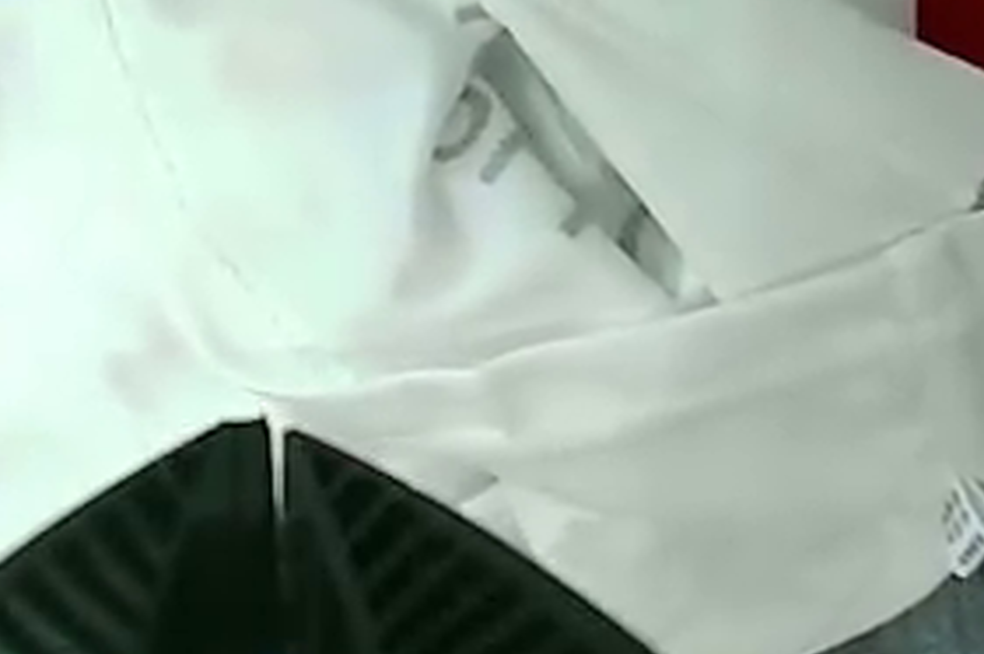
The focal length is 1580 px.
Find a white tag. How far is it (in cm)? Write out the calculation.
Location: (975, 529)
Opposite edges: (973, 484), (973, 571)
Apparent size = 571 - 484 = 87 px
Physical size ≈ 1.3 cm
Distance from the camera = focal length · physical size / apparent size = 1580 · 1.3 / 87 = 23.6 cm
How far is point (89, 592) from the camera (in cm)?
10.7
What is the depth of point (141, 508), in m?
0.12
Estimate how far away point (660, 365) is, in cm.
21.5
